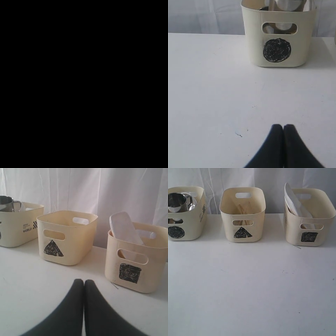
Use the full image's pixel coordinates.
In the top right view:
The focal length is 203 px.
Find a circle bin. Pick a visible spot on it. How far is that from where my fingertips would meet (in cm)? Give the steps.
Where the fingertips would meet: at (283, 139), depth ≈ 12.0 cm
Circle bin: at (277, 40), depth ≈ 46.4 cm
Forward = object depth - fingertip depth = 46.4 - 12.0 = 34.4 cm
Right of the fingertips ≈ -0.8 cm
Down from the fingertips ≈ -13.3 cm
Distance = √(forward² + right² + down²) = √(34.4² + (-0.8)² + (-13.3)²) = 36.9 cm
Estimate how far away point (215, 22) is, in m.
0.748
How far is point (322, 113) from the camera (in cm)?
38.0
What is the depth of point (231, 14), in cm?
73.3
